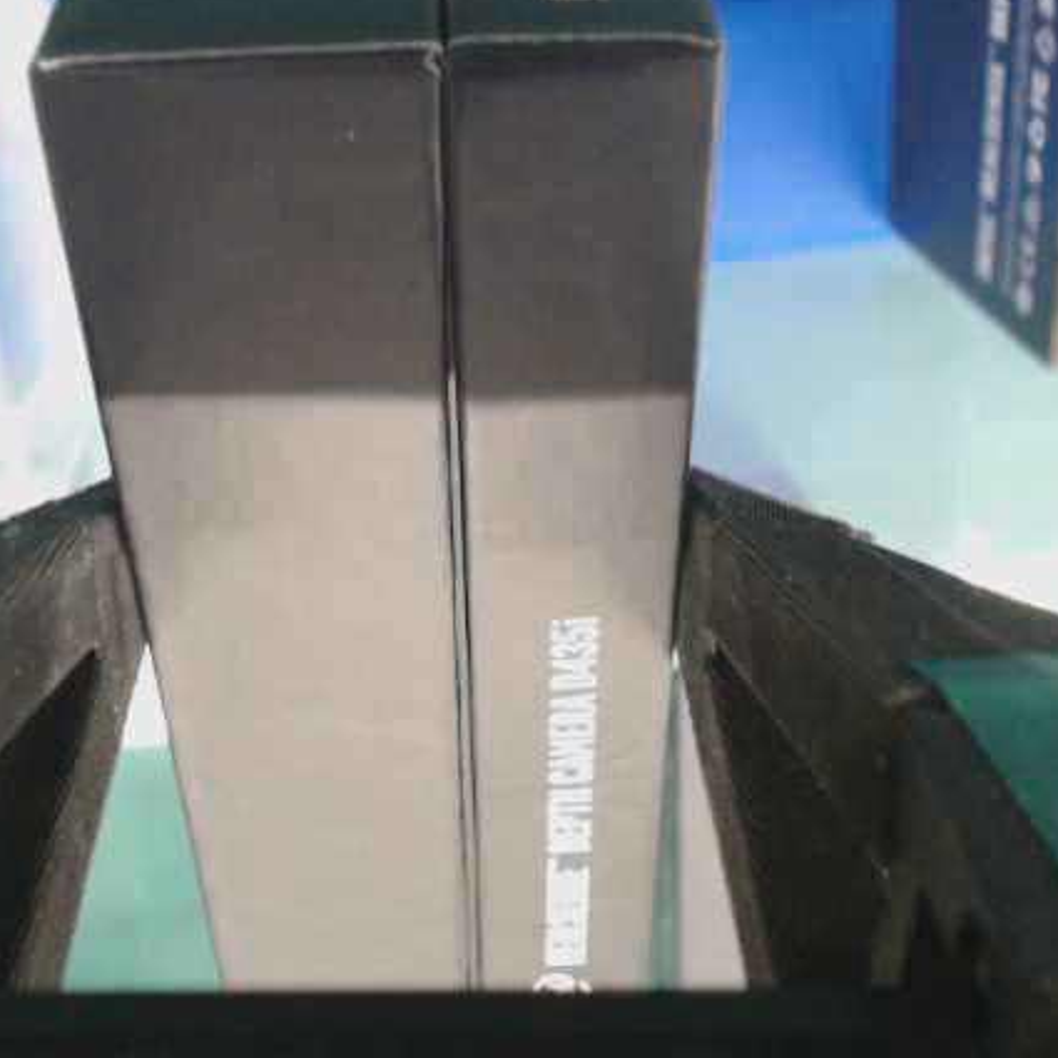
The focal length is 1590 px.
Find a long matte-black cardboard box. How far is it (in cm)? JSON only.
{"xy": [240, 75], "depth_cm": 11.7}
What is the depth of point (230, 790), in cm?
16.6
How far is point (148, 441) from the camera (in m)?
0.139
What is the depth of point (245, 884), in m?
0.175
